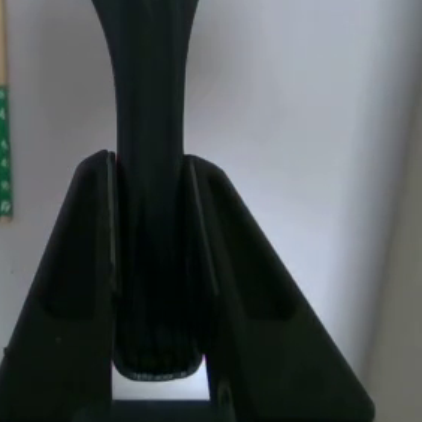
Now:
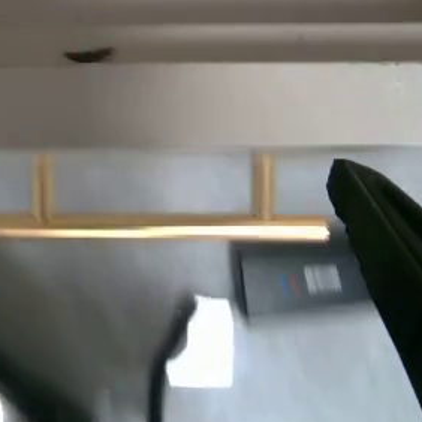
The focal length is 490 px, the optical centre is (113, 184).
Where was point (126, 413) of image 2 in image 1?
out of view
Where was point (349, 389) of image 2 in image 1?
out of view
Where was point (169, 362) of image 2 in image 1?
out of view
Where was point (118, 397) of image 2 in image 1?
out of view
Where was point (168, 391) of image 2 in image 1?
out of view
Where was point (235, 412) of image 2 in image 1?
out of view
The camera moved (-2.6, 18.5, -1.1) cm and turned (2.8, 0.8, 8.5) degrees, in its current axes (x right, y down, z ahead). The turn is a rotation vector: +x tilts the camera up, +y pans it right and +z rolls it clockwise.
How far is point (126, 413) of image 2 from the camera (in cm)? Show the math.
In image 1: out of view, so can't triangulate
Depth ~ 69.0 cm
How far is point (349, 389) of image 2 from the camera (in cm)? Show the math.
In image 1: out of view, so can't triangulate
Depth ~ 67.2 cm
